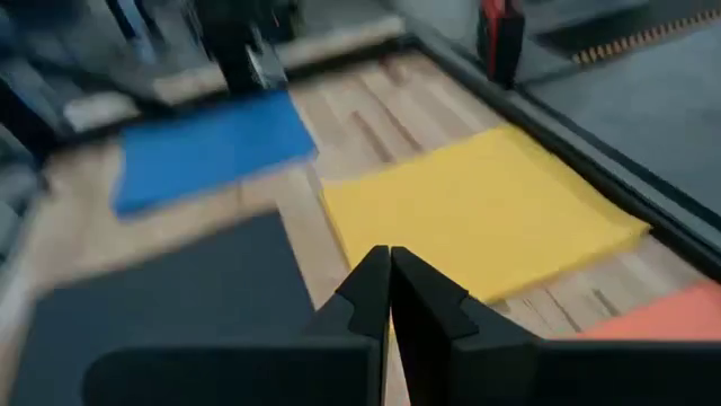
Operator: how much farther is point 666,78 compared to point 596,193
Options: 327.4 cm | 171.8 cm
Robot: 171.8 cm
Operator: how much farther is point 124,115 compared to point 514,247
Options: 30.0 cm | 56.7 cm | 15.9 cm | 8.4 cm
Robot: 30.0 cm
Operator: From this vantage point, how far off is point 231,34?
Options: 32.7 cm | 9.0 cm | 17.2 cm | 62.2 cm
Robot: 62.2 cm
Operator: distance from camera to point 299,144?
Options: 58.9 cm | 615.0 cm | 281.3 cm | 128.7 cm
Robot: 58.9 cm
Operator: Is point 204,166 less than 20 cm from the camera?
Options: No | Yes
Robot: No
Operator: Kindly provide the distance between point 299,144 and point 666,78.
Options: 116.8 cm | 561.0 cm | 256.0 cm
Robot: 256.0 cm
